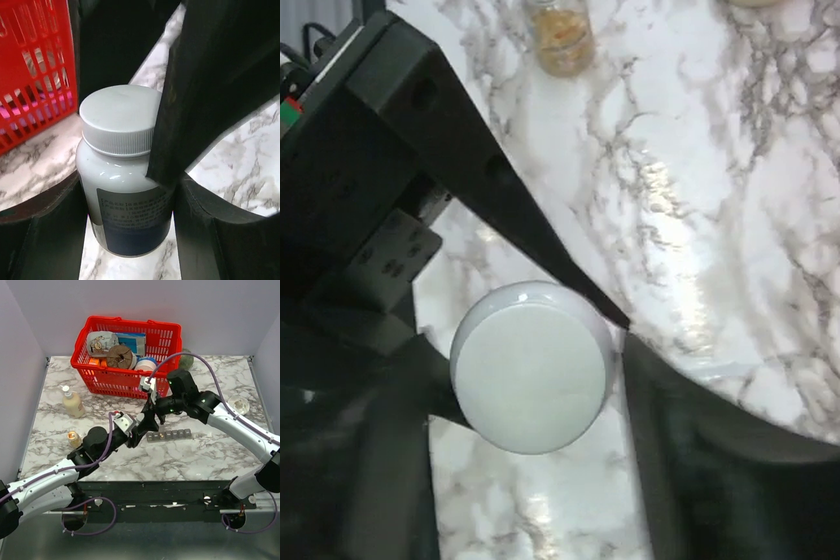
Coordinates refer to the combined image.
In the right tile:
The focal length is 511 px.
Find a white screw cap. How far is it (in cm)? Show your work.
Position in the image: (530, 367)
Endpoints: (484, 437), (577, 296)
Span in the image = √((577 − 484)² + (437 − 296)²) = 169 px
Real span ≈ 4.4 cm
Distance from the camera = focal length × real span / span in the image = 511 × 4.4 / 169 = 13.3 cm
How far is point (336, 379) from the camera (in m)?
0.148
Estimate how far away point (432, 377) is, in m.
0.142
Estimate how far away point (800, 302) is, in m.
0.361
